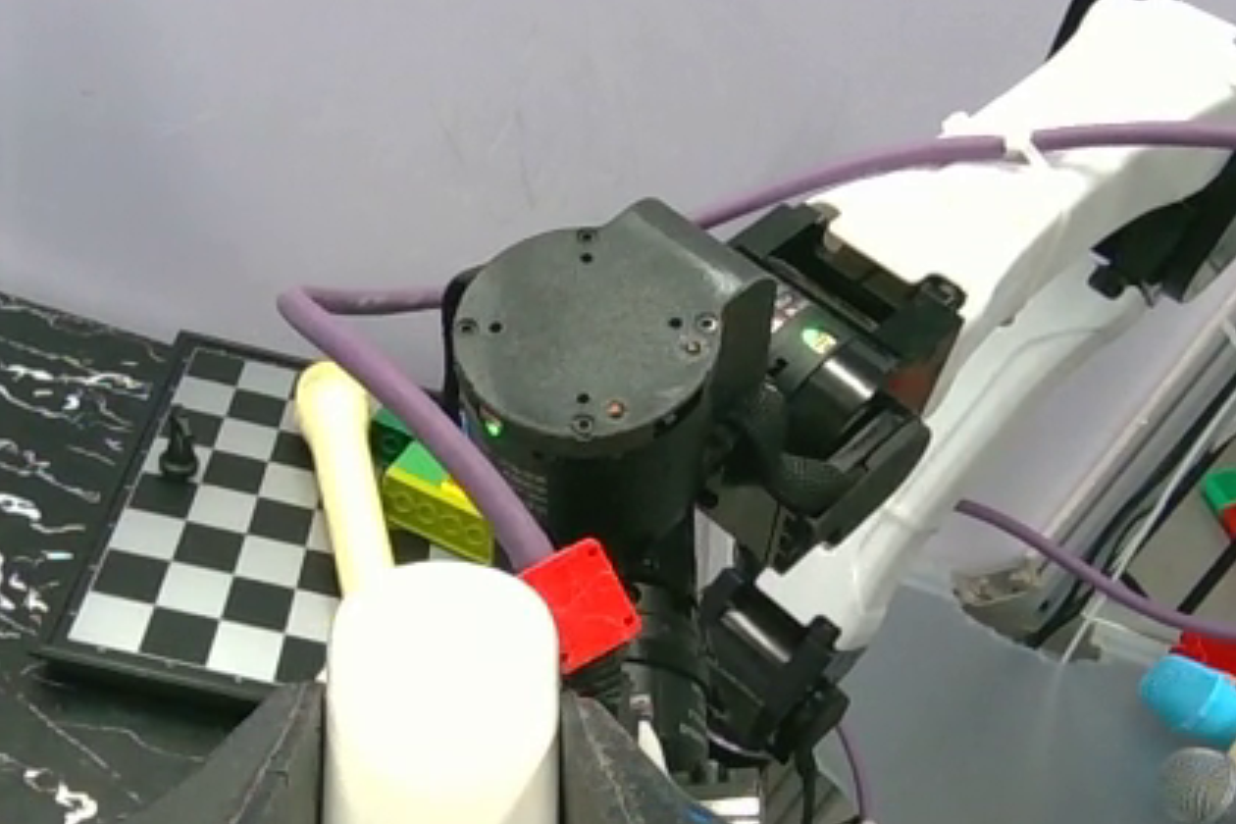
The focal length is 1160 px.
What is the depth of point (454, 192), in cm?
75.7
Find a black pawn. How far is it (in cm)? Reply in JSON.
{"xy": [178, 448], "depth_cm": 69.3}
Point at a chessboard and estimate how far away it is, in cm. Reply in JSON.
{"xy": [204, 590], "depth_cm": 63.5}
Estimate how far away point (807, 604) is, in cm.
52.1
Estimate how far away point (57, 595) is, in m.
0.63
